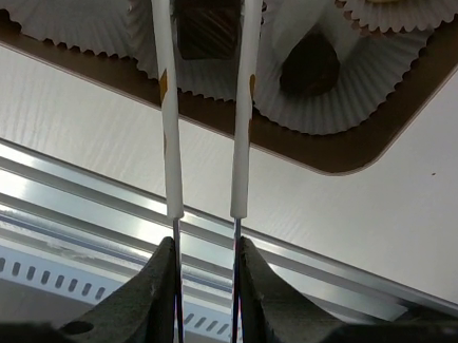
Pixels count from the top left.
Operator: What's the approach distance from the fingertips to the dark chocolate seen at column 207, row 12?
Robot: 6.9 centimetres.
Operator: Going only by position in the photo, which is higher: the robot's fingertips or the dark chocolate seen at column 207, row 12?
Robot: The dark chocolate seen at column 207, row 12.
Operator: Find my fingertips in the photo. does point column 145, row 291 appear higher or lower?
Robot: Lower.
